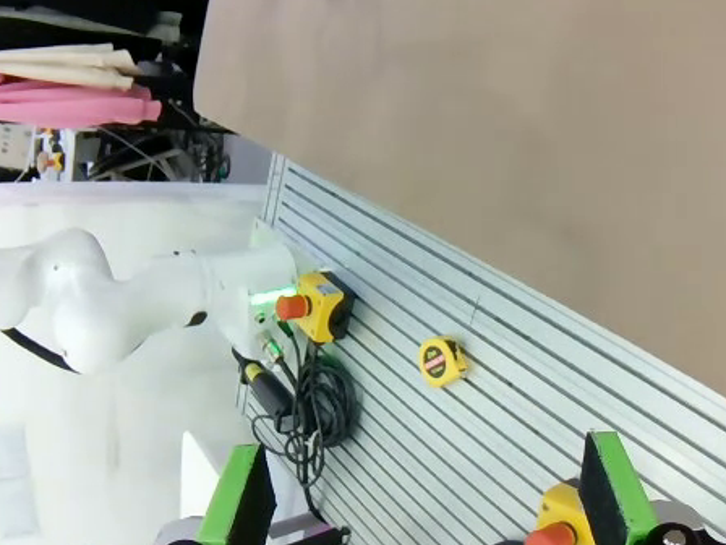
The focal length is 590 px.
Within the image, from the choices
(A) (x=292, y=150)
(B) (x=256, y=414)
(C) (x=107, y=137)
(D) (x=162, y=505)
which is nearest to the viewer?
(A) (x=292, y=150)

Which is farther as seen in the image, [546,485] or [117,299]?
[117,299]

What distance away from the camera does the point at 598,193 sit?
1.287 feet

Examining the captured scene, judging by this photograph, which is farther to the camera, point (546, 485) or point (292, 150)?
point (292, 150)

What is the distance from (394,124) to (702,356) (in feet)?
1.164

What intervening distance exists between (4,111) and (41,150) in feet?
6.327

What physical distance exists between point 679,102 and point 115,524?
2645 mm

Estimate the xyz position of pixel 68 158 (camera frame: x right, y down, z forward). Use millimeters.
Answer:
(-1415, -543, 2554)

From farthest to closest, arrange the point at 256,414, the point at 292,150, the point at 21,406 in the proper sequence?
the point at 21,406
the point at 256,414
the point at 292,150

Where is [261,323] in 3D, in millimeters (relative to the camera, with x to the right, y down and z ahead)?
(-163, 81, 933)

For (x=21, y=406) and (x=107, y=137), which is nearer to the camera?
(x=21, y=406)

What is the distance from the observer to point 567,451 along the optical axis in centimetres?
57.8

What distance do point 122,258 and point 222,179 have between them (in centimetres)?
120.3

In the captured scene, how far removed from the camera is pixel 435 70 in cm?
51.1

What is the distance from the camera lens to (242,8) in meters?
0.811

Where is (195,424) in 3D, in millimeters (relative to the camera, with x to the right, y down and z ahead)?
(-699, 618, 2317)

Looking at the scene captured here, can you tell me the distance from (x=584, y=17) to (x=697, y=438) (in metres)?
0.376

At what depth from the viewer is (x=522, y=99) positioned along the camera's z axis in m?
0.438

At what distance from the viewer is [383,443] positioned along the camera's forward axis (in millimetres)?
830

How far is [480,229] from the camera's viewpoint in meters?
0.484

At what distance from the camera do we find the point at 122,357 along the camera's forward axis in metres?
0.770

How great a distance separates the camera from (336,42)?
62.9 centimetres

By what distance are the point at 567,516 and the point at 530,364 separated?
0.172m
